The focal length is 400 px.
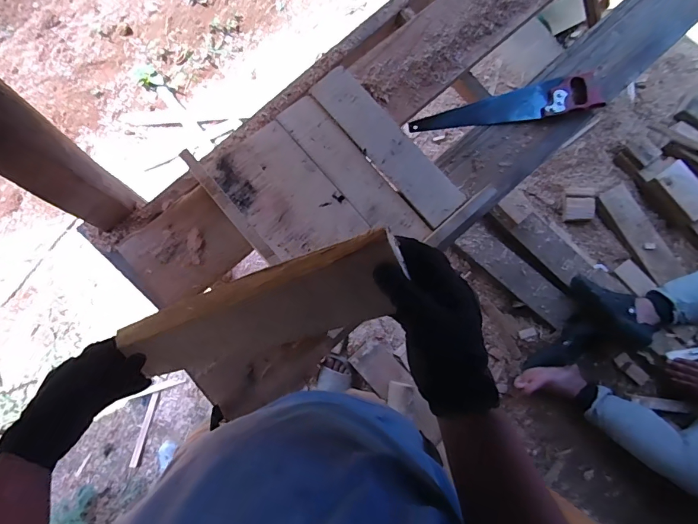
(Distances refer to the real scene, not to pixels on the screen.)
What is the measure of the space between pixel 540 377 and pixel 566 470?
1.159ft

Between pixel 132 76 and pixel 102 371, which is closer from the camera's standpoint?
pixel 102 371

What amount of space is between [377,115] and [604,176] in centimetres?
118.6

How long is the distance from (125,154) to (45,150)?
5.650ft

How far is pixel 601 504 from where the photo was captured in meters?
1.30

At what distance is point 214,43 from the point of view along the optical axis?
7.347 ft

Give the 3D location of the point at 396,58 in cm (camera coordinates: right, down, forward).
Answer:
(10.2, -43.9, 86.9)

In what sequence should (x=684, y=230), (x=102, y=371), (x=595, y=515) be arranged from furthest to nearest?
(x=684, y=230) → (x=595, y=515) → (x=102, y=371)

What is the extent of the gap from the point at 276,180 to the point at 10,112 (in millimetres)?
408

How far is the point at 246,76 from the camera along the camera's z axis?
2280mm

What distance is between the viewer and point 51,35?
2059 mm

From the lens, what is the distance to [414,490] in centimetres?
35.6

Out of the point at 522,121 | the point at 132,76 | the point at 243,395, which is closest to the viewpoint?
the point at 243,395

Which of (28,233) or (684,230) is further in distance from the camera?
(28,233)

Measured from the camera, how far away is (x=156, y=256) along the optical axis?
30.13 inches

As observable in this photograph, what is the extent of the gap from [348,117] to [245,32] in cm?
187.8

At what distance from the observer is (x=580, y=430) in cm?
141.9

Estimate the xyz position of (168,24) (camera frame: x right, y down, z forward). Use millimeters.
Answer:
(-966, -1274, 2150)

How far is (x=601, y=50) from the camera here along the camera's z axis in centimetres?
91.4

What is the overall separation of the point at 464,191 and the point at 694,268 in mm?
1271

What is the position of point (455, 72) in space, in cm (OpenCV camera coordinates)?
(23.1, -41.1, 87.2)

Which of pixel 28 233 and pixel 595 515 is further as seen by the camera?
pixel 28 233

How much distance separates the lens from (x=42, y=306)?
5.681 ft
